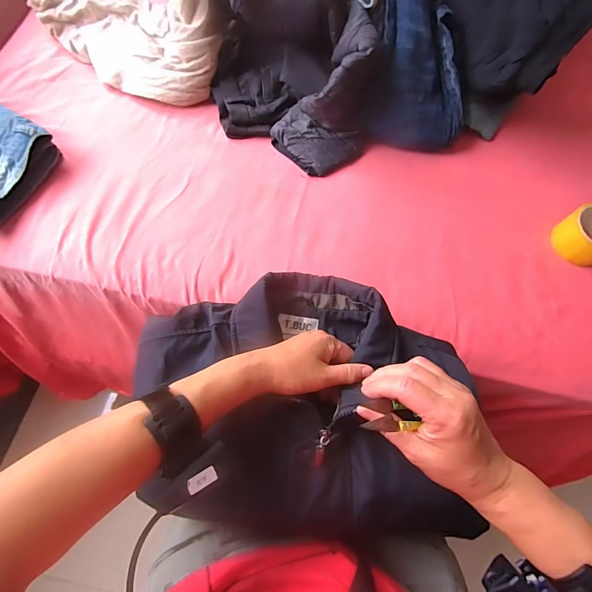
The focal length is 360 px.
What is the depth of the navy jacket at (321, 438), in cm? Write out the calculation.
Endpoints: (133, 395), (475, 395)
Actual size ≈ 41.8 cm
Apparent size = 475 - 133 = 342 px
Depth = focal length * actual size / apparent size = 360 * 41.8 / 342 = 44.0 cm
